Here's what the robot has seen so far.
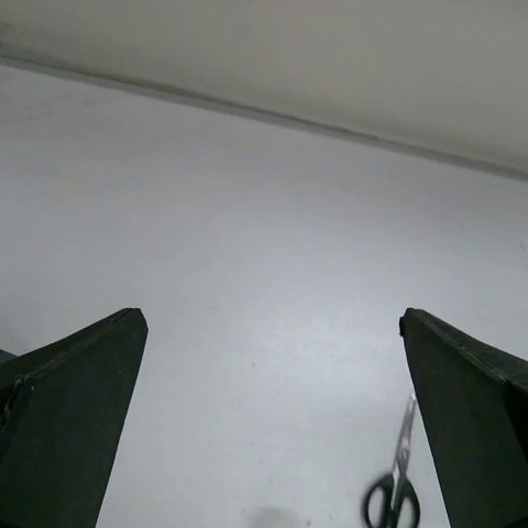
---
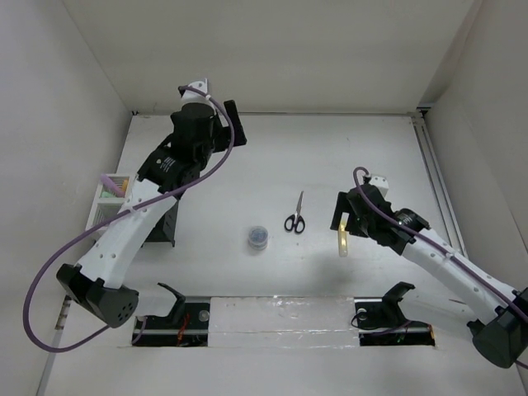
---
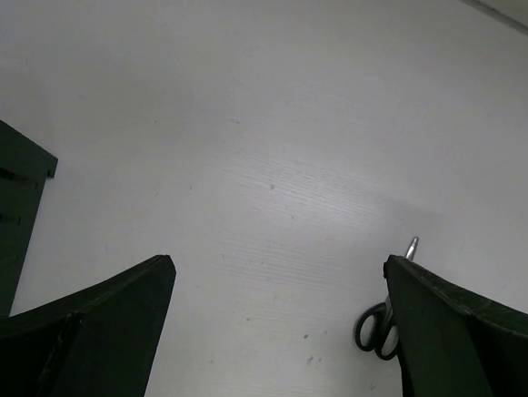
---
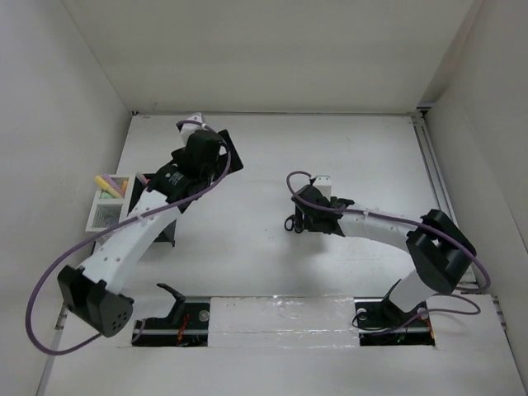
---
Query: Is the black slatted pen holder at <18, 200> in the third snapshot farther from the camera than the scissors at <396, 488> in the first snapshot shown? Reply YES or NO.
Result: NO
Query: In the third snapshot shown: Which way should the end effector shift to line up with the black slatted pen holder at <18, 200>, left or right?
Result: left
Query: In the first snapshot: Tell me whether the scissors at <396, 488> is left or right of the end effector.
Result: right
